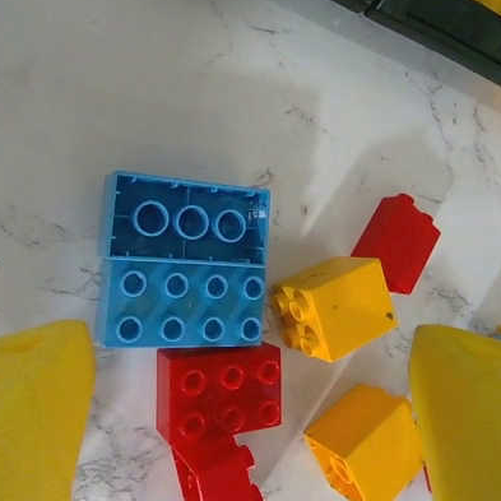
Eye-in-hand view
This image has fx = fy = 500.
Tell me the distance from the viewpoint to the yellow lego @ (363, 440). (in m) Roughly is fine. about 0.21 metres
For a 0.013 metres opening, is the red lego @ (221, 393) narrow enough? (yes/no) no
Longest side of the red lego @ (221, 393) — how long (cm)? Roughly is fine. about 5 centimetres
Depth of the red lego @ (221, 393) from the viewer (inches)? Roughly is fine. about 8 inches
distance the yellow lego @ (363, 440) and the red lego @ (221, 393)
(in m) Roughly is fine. about 0.07 metres
